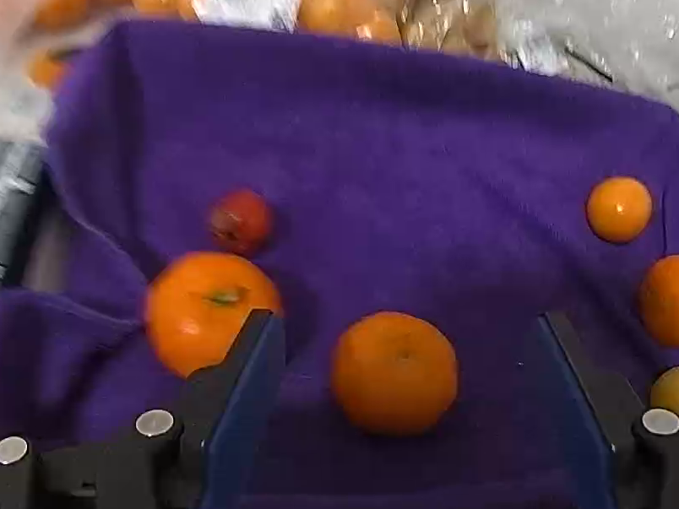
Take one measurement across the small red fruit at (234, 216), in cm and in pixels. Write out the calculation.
Physical size: about 2.3 cm
Opposite edges: (219, 200), (263, 245)
Size in pixels = sqrt((263 - 219)^2 + (245 - 200)^2) = 63 px
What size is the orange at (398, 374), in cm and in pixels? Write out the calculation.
Physical size: about 3.9 cm
Opposite edges: (331, 374), (457, 374)
Size in pixels = 457 - 331 = 126 px
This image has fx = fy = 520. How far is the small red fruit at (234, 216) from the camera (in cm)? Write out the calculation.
Distance = focal length * physical size / size in pixels = 520 * 2.3 / 63 = 19.0 cm
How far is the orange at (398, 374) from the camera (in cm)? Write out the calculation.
Distance = focal length * physical size / size in pixels = 520 * 3.9 / 126 = 16.1 cm
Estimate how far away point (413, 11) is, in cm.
31.4
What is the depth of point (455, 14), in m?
0.303
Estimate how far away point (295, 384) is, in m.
0.161
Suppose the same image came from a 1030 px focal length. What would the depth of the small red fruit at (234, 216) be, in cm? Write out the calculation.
Distance = focal length * physical size / size in pixels = 1030 * 2.3 / 63 = 37.6 cm
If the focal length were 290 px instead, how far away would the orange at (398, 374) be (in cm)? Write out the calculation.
Distance = focal length * physical size / size in pixels = 290 * 3.9 / 126 = 9.0 cm
